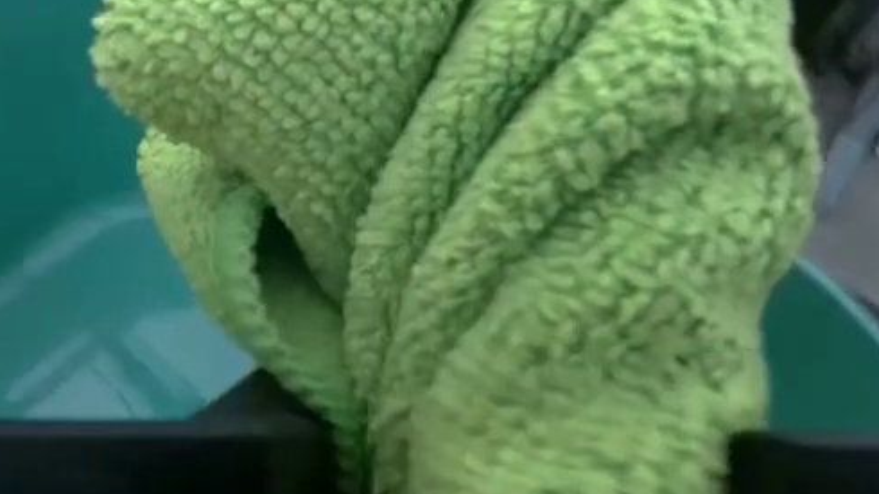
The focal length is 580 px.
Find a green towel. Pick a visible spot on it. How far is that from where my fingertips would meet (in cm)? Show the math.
Where the fingertips would meet: at (428, 299), depth ~ 10.9 cm
Green towel: at (465, 90), depth ~ 6.4 cm
Forward = object depth - fingertip depth = 6.4 - 10.9 = -4.5 cm
Right of the fingertips ~ 0.0 cm
Down from the fingertips ~ -3.1 cm
Distance = sqrt(forward**2 + right**2 + down**2) = sqrt((-4.5)**2 + 0.0**2 + (-3.1)**2) = 5.5 cm
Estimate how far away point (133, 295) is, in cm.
23.1
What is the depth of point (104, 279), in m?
0.234
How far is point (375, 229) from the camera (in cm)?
6.8
